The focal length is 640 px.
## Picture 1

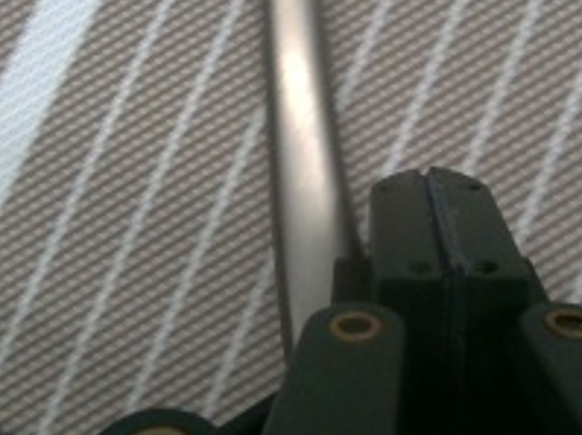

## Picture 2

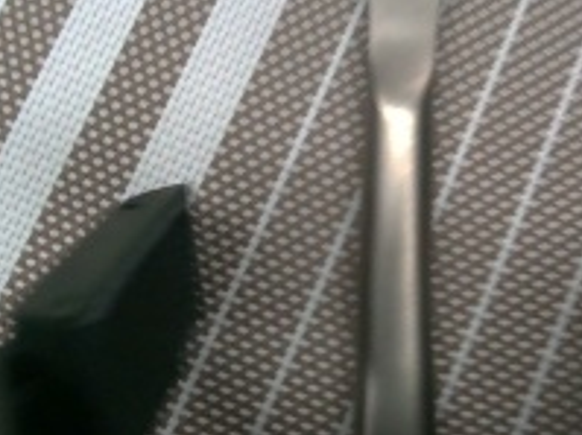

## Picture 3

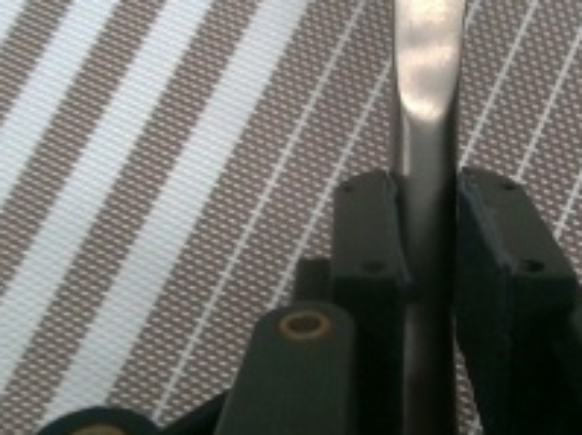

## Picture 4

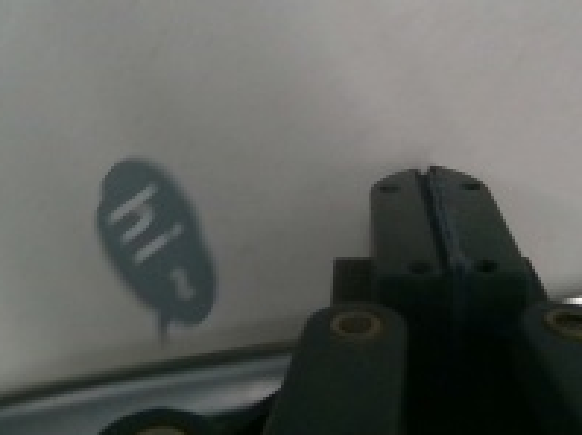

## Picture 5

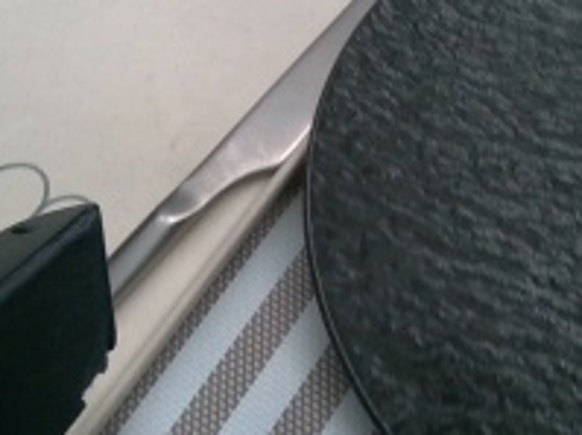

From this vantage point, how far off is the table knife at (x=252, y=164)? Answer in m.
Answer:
0.20 m
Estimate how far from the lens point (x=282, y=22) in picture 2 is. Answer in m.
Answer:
0.11 m
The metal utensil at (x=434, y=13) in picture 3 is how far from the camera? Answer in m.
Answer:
0.09 m
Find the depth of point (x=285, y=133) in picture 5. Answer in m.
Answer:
0.20 m
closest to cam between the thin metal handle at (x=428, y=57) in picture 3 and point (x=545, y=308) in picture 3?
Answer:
point (x=545, y=308) in picture 3
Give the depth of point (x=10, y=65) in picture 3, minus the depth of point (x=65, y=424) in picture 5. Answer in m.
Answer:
0.08 m
